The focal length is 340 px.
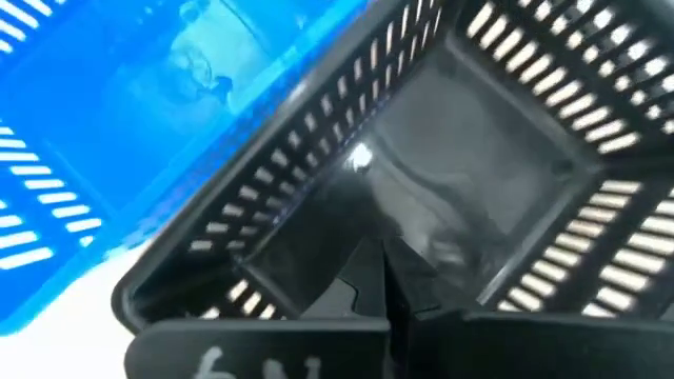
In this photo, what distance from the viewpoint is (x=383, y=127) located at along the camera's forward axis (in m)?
0.160

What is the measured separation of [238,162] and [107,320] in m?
0.152

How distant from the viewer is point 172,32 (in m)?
0.151

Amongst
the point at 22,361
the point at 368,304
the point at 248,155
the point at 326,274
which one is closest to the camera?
the point at 368,304

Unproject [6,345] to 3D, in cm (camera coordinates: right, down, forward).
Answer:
(-17.9, 8.3, 18.0)

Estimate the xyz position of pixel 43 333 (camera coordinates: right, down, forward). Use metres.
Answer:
(-0.160, 0.076, 0.180)

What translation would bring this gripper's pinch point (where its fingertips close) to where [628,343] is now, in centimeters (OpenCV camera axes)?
(1.8, -0.3, -7.5)

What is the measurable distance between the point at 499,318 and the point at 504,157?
0.465ft

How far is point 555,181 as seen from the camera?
16.2cm

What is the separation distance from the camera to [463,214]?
16.1cm

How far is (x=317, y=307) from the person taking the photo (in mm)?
61

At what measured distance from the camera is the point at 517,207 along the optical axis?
161mm

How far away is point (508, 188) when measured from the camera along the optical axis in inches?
6.41

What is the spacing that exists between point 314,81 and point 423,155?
0.084m

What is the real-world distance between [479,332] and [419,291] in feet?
0.087

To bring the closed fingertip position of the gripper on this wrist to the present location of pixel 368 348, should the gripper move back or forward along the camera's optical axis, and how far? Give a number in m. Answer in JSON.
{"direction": "back", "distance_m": 0.075}

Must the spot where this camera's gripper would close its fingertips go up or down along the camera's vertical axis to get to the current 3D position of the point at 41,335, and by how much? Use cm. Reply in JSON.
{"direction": "down", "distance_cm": 5.9}

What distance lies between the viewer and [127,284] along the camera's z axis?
0.292 feet

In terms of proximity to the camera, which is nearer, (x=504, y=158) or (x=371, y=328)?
(x=371, y=328)

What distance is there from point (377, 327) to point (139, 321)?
84 mm

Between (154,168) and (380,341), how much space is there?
145 millimetres

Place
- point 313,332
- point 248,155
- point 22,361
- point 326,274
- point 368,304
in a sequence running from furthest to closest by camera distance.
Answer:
point 22,361, point 326,274, point 248,155, point 368,304, point 313,332

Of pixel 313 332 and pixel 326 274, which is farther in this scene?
pixel 326 274

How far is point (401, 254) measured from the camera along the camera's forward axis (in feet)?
0.289

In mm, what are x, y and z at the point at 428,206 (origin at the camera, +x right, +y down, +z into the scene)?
(41, 8, 161)

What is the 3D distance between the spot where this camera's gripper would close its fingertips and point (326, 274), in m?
0.052
